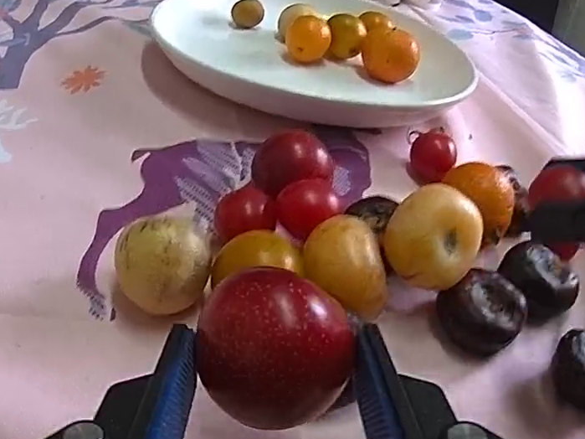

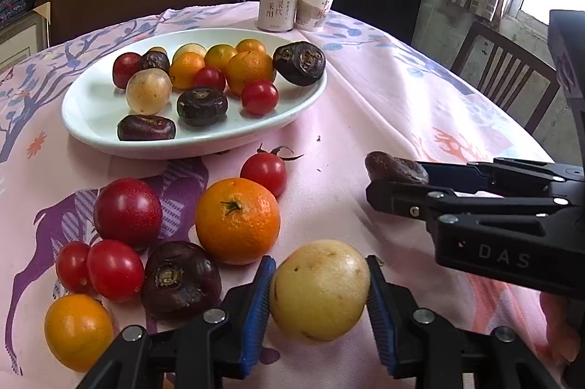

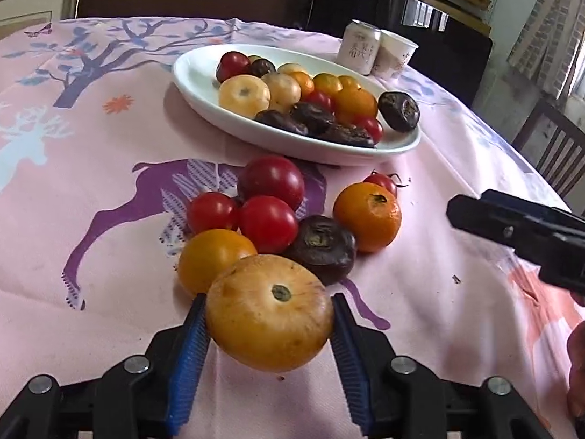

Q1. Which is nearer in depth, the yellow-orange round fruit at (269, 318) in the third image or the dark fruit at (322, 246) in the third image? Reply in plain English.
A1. In the depth comparison of the yellow-orange round fruit at (269, 318) in the third image and the dark fruit at (322, 246) in the third image, the closer one is the yellow-orange round fruit.

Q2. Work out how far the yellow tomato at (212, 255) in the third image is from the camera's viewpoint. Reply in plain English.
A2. The yellow tomato at (212, 255) in the third image appears at a camera distance of 142 millimeters.

